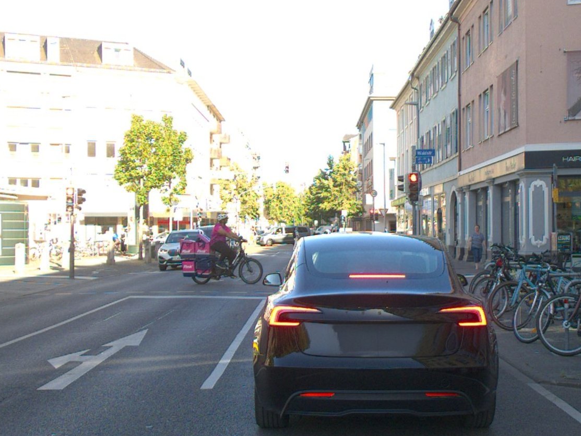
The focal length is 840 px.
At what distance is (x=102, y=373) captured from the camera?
8.95 metres

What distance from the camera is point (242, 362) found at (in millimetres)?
9742

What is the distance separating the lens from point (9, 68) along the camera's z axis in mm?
80192

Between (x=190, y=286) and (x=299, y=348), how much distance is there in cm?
1729

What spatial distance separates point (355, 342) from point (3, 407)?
11.4 feet

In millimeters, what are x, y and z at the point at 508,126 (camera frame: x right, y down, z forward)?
(7694, -3079, 29415)

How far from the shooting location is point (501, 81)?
99.9 ft

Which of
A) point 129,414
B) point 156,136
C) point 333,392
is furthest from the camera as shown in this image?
point 156,136

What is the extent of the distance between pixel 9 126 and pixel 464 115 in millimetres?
53939

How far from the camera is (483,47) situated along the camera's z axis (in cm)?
3422

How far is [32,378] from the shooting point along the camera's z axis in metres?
8.83

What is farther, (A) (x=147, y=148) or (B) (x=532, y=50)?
(A) (x=147, y=148)

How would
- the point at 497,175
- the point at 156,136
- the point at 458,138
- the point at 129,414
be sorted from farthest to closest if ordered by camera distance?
1. the point at 156,136
2. the point at 458,138
3. the point at 497,175
4. the point at 129,414

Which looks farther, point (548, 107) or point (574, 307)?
point (548, 107)

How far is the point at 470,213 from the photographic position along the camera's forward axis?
1456 inches

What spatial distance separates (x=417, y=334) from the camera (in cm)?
568

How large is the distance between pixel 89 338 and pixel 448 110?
33.4 metres

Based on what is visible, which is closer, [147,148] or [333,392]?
[333,392]

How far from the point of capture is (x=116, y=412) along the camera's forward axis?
280 inches

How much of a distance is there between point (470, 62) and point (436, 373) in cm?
3388

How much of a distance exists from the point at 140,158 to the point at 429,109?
56.9 feet

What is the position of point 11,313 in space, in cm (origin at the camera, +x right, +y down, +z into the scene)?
(-546, 178, 1692)

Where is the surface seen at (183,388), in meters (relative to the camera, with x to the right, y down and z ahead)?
(-1.02, 1.55, 8.12)
